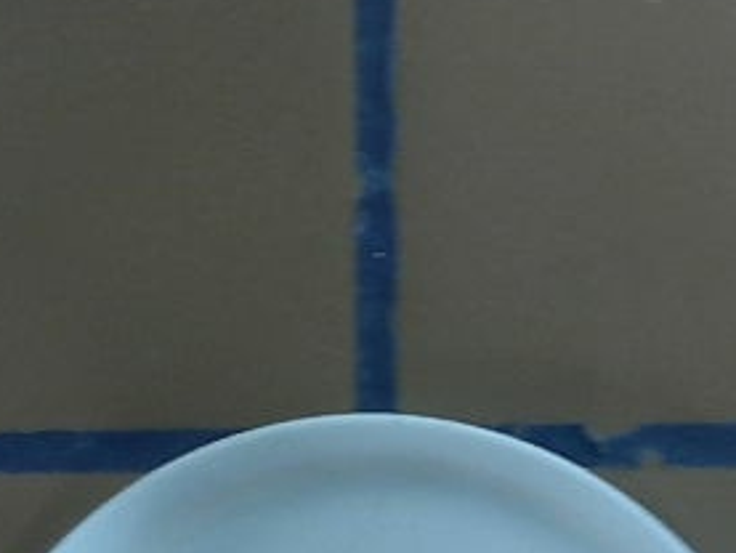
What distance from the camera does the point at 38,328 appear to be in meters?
0.301

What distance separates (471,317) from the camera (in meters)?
0.282

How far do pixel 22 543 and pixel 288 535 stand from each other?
0.216ft

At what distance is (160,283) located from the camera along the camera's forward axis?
0.296 m

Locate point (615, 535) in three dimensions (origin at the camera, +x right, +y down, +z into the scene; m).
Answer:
(0.052, 0.054, 0.256)

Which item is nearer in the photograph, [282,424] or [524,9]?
[282,424]

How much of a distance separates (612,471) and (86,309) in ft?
0.423

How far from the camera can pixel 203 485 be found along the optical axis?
0.271 meters

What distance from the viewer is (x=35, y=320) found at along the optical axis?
301 millimetres

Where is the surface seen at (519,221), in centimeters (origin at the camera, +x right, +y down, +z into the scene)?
(3.5, -1.3, 28.2)

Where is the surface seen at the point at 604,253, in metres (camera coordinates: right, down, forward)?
(0.054, -0.005, 0.278)

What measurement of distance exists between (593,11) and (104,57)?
11.9cm

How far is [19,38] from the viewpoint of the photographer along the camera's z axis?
1.015 ft

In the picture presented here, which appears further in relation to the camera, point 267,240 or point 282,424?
point 267,240

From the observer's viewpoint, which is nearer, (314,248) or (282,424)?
(282,424)

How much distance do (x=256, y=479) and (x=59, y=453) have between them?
5.4cm

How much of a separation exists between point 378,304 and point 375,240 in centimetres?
1.5

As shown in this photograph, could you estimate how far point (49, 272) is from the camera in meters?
0.302

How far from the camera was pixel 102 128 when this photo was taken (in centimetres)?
30.3

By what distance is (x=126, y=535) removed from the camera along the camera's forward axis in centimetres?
27.4

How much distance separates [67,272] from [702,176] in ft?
0.497
